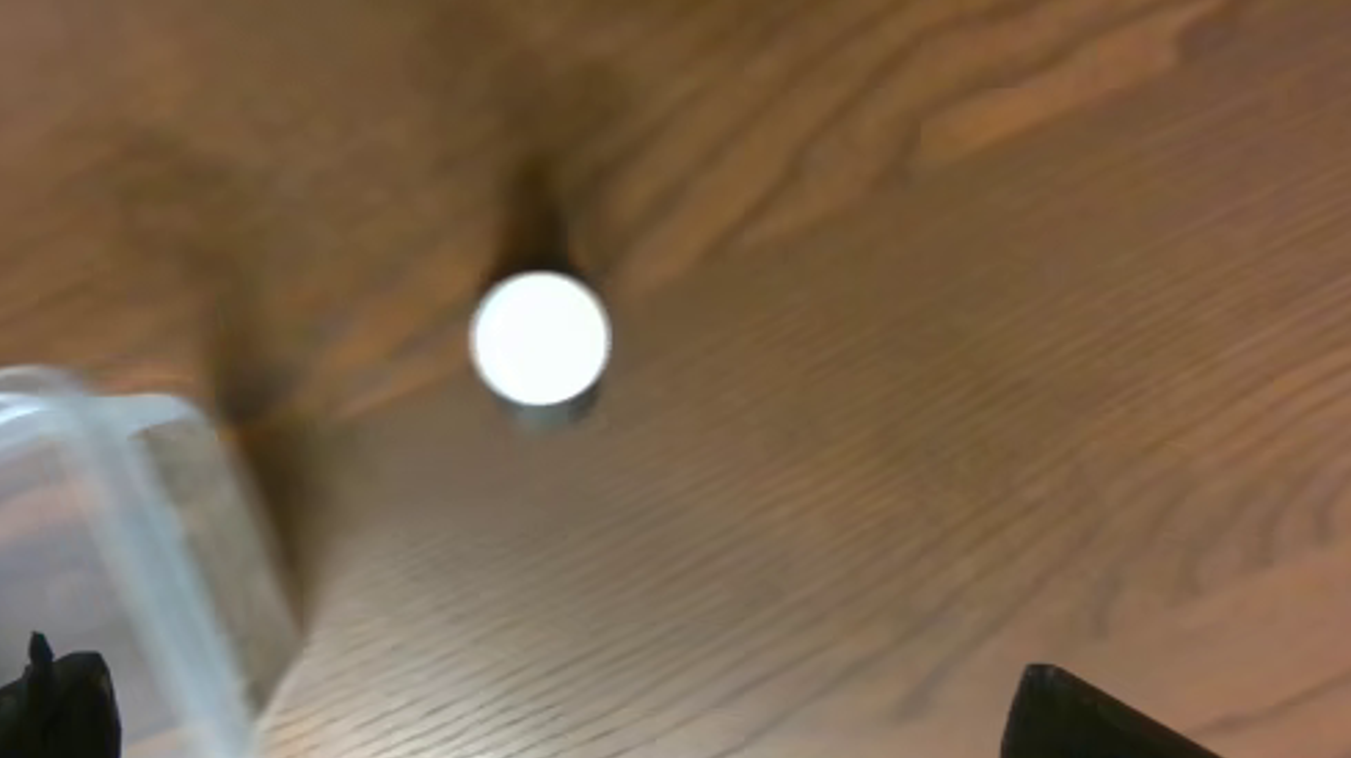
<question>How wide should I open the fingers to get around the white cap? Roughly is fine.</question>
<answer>3 cm.</answer>
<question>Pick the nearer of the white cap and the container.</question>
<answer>The white cap.</answer>
